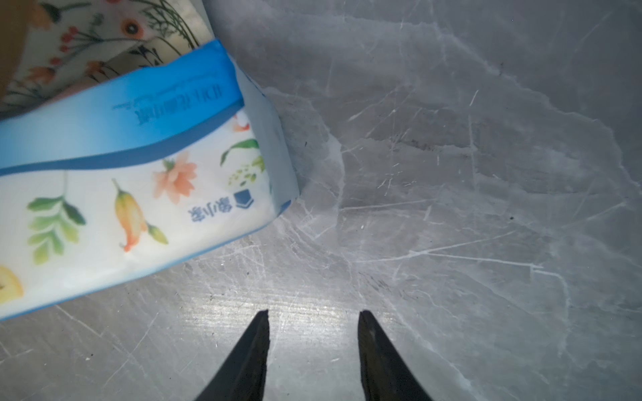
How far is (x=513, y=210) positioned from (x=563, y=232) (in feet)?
0.131

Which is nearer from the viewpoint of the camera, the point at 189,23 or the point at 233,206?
the point at 233,206

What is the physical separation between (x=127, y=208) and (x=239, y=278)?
0.111 meters

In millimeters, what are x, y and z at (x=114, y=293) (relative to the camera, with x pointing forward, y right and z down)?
(177, -158, 71)

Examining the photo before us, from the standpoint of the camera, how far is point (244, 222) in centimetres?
7.9

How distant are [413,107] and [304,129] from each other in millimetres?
81

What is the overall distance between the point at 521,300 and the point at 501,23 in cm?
18.9

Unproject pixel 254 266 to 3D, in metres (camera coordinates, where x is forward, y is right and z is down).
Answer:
(0.173, -0.046, 0.050)

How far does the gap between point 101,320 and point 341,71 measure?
0.851 feet

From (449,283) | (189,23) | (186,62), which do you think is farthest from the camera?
(449,283)

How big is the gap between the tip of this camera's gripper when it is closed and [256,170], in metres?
0.065

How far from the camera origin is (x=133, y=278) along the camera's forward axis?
87mm

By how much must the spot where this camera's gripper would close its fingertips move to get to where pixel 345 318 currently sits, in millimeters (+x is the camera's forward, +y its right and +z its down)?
(79, 23, 37)

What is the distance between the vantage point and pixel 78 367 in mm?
182

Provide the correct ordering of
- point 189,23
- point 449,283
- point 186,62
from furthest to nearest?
point 449,283 > point 189,23 > point 186,62

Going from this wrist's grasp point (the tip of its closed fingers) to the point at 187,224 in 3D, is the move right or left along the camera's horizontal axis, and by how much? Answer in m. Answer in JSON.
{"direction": "left", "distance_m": 0.045}

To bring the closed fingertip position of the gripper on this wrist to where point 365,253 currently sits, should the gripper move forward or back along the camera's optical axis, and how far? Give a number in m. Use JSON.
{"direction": "forward", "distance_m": 0.076}

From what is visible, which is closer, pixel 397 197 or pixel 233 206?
pixel 233 206

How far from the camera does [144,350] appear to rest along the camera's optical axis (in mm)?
180

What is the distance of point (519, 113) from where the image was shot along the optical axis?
162 millimetres

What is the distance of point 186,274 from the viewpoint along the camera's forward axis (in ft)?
0.574

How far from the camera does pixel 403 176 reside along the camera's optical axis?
0.167 meters

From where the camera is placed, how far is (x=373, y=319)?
87 mm

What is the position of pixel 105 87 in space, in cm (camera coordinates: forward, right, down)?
(7.4, -6.9, -3.4)

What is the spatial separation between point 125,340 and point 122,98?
0.195m

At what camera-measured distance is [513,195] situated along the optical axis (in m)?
0.166

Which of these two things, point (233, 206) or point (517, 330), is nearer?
point (233, 206)
